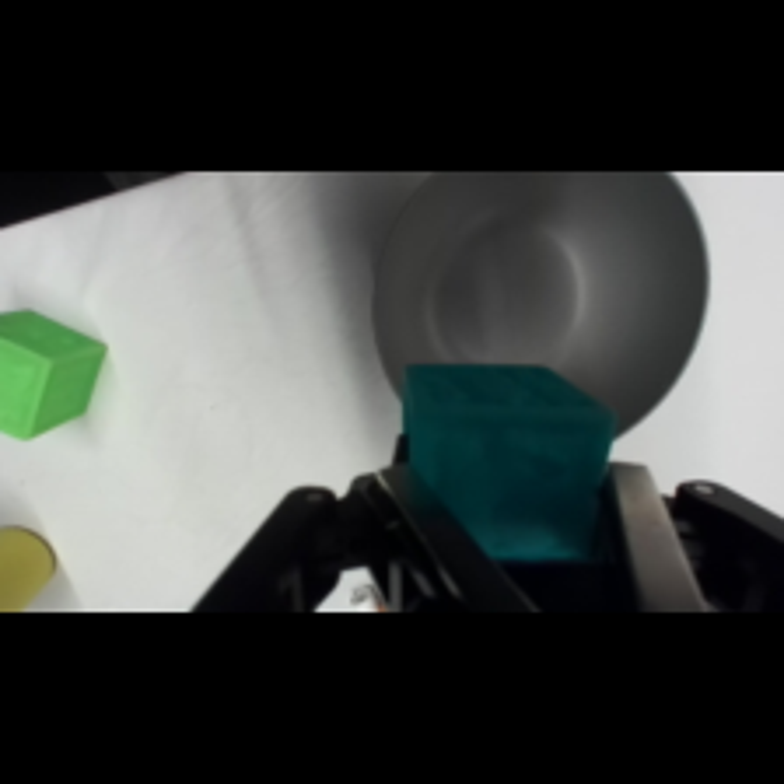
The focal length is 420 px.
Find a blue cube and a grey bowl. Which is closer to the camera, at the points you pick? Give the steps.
Blue cube: at (519, 456), depth: about 11.0 cm
Grey bowl: at (596, 278), depth: about 26.9 cm
Depths: 11.0 < 26.9
Closer: blue cube
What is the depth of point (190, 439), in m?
0.31
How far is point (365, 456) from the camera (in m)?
0.31
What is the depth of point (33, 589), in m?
0.31
